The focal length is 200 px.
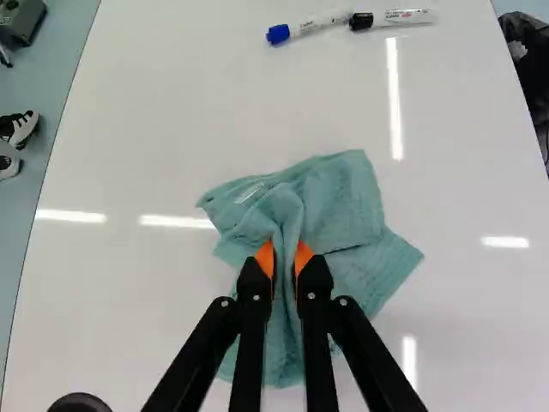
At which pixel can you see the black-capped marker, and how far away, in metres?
(398, 17), 0.267 metres

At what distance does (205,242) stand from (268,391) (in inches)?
6.18

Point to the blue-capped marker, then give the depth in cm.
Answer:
(312, 26), 26.8 cm

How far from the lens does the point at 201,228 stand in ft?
0.737

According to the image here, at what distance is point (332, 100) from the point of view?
255mm

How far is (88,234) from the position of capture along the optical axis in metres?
0.225

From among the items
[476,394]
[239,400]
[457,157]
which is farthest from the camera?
[457,157]

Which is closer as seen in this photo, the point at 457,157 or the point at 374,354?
the point at 374,354

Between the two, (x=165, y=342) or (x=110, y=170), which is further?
(x=110, y=170)

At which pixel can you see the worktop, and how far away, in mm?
(153, 283), 213 mm

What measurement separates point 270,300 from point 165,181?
19.1 centimetres

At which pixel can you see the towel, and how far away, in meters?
(340, 201), 0.213 meters

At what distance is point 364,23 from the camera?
0.267 meters

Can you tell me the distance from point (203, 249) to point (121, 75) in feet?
0.867

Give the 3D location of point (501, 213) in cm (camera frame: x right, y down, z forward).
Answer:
(24.5, -0.2, 22.2)

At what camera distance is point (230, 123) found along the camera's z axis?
25.1cm

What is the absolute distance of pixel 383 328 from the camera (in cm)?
20.2

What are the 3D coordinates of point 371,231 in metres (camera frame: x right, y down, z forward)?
(0.093, 0.017, 0.214)

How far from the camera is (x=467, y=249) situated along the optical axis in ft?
0.706

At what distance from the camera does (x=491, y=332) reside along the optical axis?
7.80 inches

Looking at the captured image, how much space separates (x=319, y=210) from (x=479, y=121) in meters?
0.238
